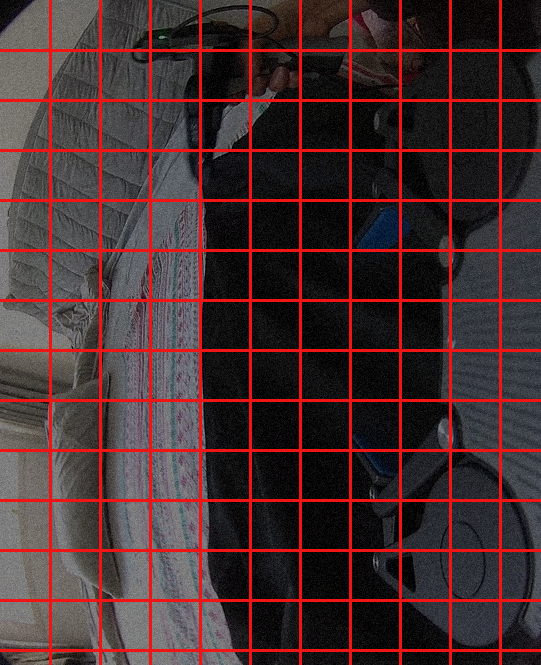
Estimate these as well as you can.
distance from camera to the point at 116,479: 0.534 m
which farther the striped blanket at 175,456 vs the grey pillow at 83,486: The grey pillow
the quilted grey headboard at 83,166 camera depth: 0.781 m
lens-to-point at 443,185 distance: 0.055 m
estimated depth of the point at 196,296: 0.376 m
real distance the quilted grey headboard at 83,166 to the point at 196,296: 0.911 m
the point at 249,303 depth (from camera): 0.225 m
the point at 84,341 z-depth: 0.970 m
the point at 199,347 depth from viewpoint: 0.333 m
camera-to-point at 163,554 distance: 0.311 m
